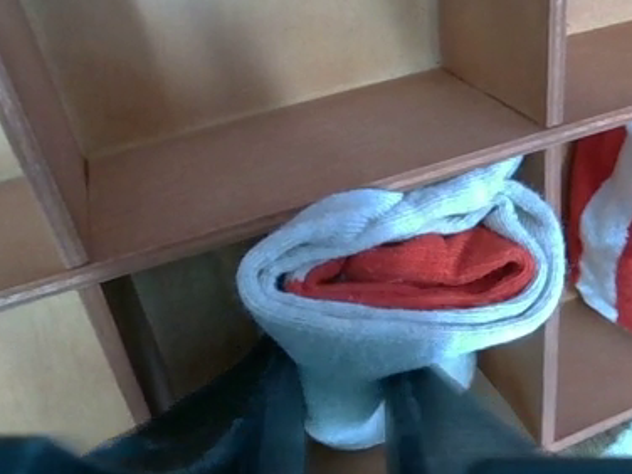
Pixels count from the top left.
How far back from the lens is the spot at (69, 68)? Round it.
approx. 13 cm
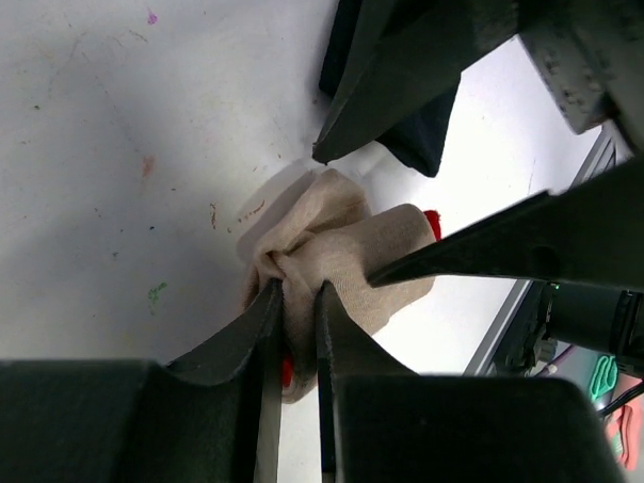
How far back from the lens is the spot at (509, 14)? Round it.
approx. 12 cm
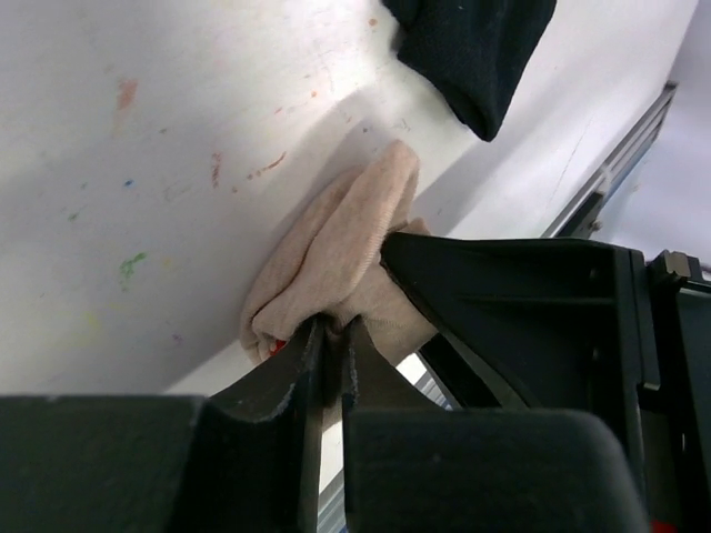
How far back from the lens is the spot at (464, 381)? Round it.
approx. 16 cm
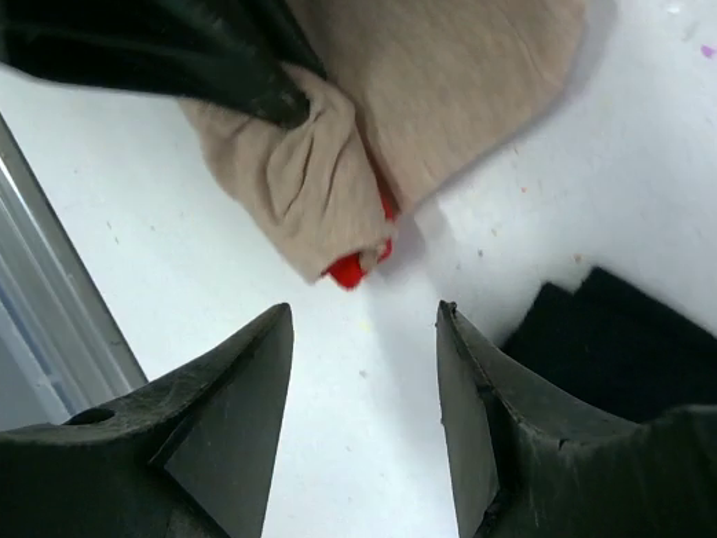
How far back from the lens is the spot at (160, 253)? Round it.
approx. 26 cm
